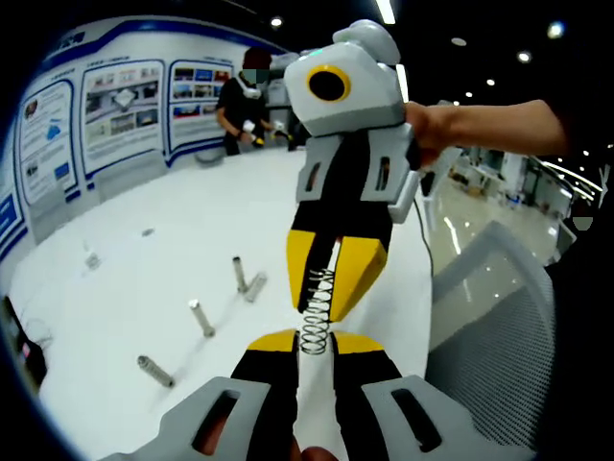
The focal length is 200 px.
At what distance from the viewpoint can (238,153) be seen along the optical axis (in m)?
1.32

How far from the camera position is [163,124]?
147.5 cm

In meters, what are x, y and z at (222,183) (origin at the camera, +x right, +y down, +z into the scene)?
(-0.332, -0.195, 0.702)

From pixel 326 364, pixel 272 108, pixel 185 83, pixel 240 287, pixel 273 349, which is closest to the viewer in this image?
pixel 273 349

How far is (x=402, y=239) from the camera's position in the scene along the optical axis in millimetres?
426

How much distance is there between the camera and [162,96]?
1291 mm

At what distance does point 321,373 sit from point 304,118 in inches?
9.31

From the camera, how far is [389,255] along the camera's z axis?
0.37 m

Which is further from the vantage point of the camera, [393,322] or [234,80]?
[234,80]

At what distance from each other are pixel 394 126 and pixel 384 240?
0.260 feet

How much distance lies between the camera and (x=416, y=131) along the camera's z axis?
0.13 metres

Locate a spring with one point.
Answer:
[317, 313]

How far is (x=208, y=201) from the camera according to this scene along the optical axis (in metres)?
0.55

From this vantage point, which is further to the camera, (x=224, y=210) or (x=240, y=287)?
(x=224, y=210)

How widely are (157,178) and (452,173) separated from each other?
5.76 meters

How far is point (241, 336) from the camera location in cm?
21.2

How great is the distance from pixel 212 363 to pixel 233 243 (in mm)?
242

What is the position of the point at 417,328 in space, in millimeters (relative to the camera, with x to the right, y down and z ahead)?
(146, 127, 228)
